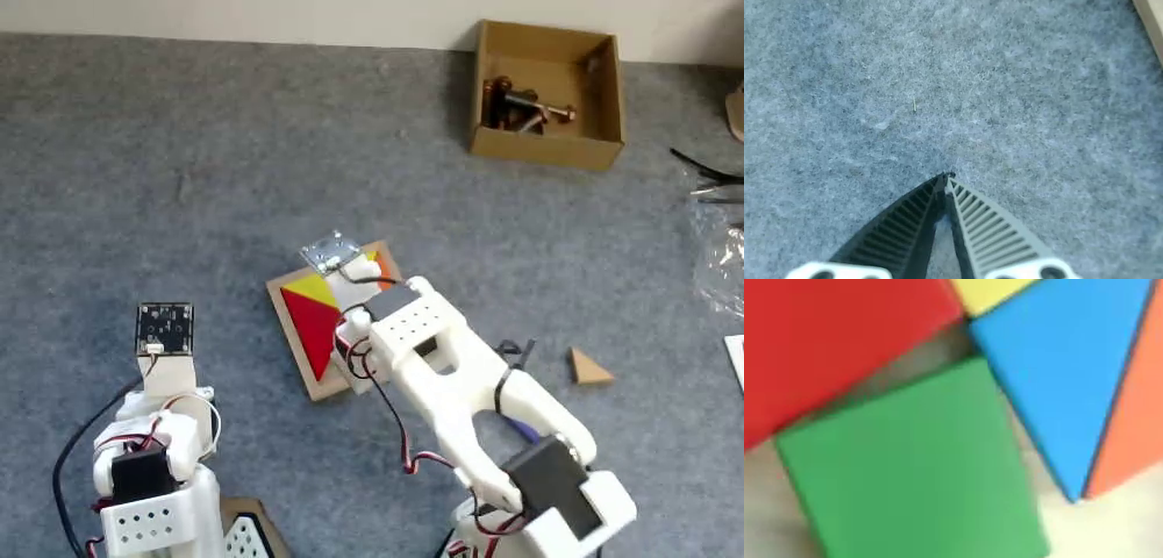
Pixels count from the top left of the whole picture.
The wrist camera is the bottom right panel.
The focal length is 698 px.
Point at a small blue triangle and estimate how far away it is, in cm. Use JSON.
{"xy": [1073, 337], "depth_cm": 10.6}
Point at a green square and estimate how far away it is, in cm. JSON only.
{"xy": [910, 493], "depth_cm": 11.3}
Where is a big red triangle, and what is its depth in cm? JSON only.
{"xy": [757, 316], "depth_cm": 10.6}
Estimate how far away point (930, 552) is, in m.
0.12
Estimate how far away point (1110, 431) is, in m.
0.11
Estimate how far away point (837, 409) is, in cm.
11.1
